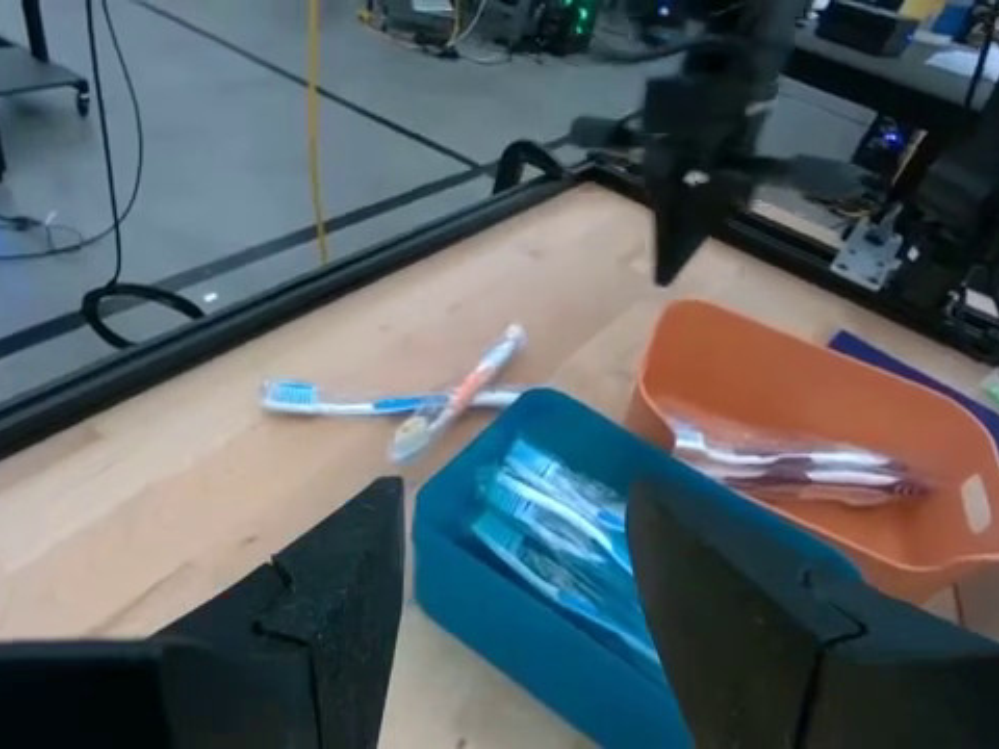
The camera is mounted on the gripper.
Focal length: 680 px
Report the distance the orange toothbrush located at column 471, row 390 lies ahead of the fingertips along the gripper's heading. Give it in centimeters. About 31.5 cm
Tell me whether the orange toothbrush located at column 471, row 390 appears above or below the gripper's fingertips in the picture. Above
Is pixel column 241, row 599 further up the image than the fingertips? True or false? False
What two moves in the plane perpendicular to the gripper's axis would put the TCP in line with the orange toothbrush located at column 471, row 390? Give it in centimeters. 0.2 cm right and 10.0 cm down
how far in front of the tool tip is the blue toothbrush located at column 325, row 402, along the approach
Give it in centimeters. About 29.2 cm
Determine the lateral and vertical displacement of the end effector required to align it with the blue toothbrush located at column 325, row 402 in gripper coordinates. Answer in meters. 0.089 m left and 0.100 m down
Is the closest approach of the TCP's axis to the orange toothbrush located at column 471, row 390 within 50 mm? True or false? False
